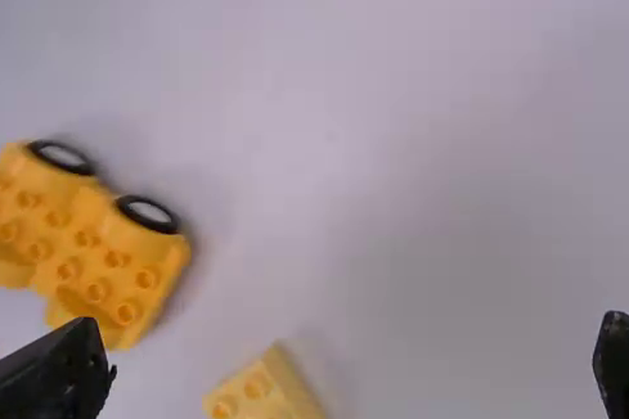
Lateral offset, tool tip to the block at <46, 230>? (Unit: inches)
5.0 inches to the left
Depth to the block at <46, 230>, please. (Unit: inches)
~8.2 inches
